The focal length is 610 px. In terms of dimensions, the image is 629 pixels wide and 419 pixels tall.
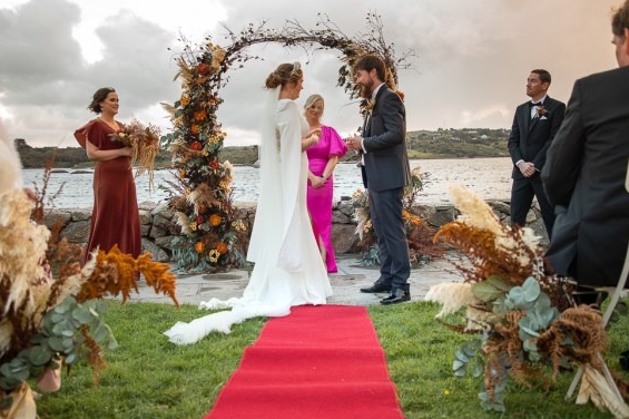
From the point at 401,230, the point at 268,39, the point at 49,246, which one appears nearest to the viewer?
the point at 49,246

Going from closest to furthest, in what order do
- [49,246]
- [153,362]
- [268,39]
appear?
[49,246] → [153,362] → [268,39]

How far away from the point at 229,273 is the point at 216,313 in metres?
2.78

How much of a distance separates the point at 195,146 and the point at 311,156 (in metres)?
1.53

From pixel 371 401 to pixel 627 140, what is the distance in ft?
5.98

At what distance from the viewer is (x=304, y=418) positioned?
121 inches

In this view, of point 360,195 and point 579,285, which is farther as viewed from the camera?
point 360,195

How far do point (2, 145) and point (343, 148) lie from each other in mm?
5365

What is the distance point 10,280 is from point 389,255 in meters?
4.38

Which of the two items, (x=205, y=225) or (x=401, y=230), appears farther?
(x=205, y=225)

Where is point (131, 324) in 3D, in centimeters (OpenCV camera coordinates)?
(-151, 95, 509)

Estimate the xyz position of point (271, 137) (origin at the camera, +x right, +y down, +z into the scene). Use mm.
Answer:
(-421, -696, 5951)

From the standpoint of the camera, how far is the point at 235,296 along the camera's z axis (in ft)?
21.1

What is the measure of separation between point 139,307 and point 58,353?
10.1ft

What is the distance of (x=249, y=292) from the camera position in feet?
19.5

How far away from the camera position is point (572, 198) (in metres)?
3.05

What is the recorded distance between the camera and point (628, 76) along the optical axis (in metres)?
2.84

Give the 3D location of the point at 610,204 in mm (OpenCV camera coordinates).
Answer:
(1364, -23, 2838)

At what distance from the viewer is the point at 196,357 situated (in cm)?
423

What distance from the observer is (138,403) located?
3.35 metres

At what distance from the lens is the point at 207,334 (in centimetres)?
479

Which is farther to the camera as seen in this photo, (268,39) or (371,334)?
(268,39)

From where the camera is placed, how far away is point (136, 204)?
282 inches
